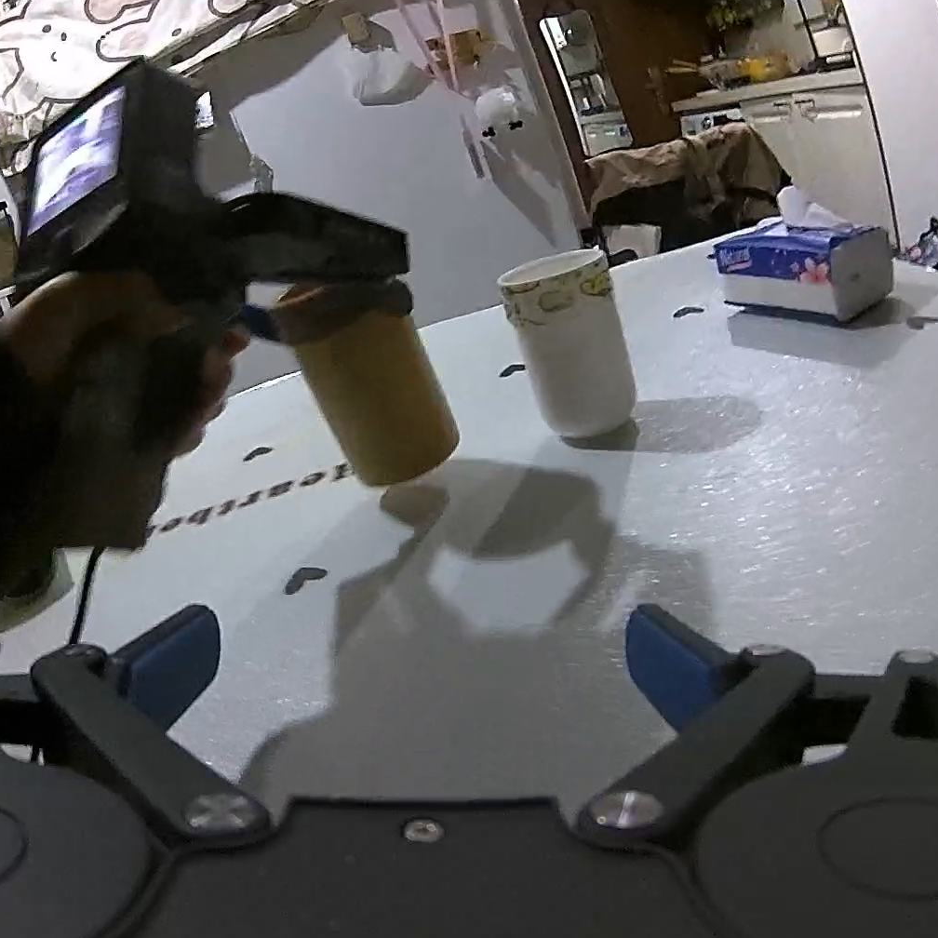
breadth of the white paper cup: 2in
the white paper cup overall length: 4in
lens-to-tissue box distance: 16in
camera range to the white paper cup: 14in
